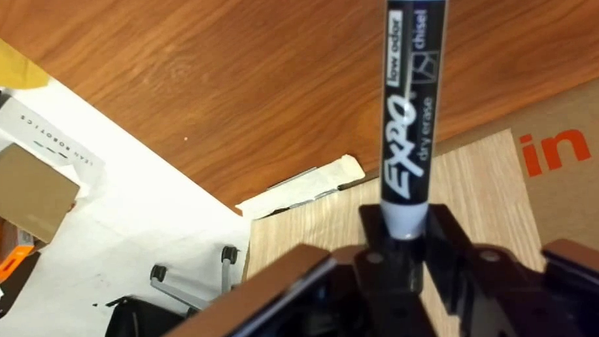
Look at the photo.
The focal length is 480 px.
Query: If I drew a straight line from point [103, 170] to the marker @ [413, 97], how long would it be? [millimeters] Answer in a sentence.
Result: The vector from point [103, 170] to the marker @ [413, 97] has a length of 1590 millimetres.
Query: Are the camera and point [6, 62] less than 900 millimetres apart? True or false?
Result: false
Query: Depth check: is point [569, 29] in front of the marker @ [413, 97] from the camera's point of view? True or false?
Result: false
Query: How far back from the lens is point [458, 272]? [millimeters] Answer in a sentence.
Result: The distance from the camera to point [458, 272] is 123 millimetres.
Query: Check whether the distance from the camera to point [103, 170] exceeds 3000 millimetres. True or false?
Result: false
Query: From this vantage point, how far off is point [219, 152]? [millimeters] Answer in a sentence.
Result: The distance between the camera and point [219, 152] comes out to 359 millimetres.
